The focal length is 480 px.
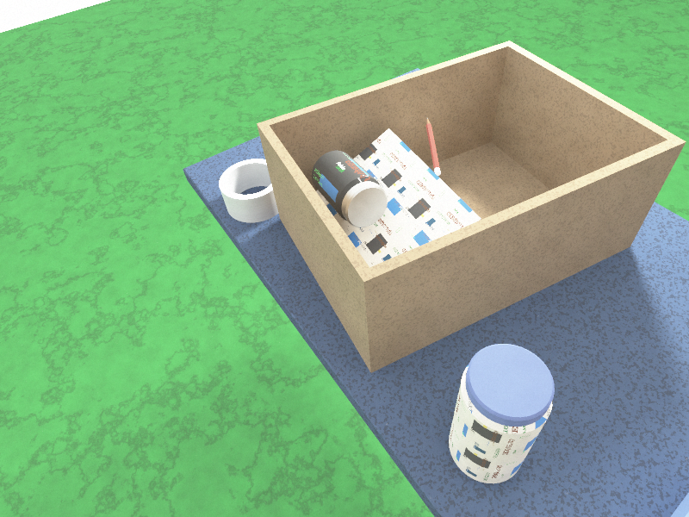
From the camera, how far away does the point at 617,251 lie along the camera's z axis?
0.650m

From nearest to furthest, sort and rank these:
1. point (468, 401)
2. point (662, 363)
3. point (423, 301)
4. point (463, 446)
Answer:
point (468, 401), point (463, 446), point (423, 301), point (662, 363)

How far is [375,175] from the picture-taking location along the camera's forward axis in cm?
64.9

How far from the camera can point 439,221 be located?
56.9 cm

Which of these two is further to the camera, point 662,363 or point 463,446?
point 662,363

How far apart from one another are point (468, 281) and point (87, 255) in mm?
1987

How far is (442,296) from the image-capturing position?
1.708ft

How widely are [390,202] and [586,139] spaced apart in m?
0.277

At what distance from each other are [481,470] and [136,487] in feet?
4.290

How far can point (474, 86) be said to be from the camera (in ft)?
2.404

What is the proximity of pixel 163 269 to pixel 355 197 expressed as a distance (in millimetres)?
1624

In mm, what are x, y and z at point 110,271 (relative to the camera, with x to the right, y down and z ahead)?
(-967, 55, 2004)

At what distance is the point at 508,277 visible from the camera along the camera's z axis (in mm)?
559

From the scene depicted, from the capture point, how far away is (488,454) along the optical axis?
0.419m

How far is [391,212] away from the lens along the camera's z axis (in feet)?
1.999

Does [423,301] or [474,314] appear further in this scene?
[474,314]

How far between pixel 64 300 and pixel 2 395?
0.407 meters

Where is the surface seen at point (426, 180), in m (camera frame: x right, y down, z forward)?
(0.102, -0.097, 0.604)

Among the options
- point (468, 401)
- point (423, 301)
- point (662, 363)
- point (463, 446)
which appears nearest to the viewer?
point (468, 401)

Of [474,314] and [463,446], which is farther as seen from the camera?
[474,314]

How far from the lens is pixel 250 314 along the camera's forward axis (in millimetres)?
1805

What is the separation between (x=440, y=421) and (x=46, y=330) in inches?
70.77

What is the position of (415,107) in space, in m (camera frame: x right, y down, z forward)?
(0.104, -0.221, 0.708)
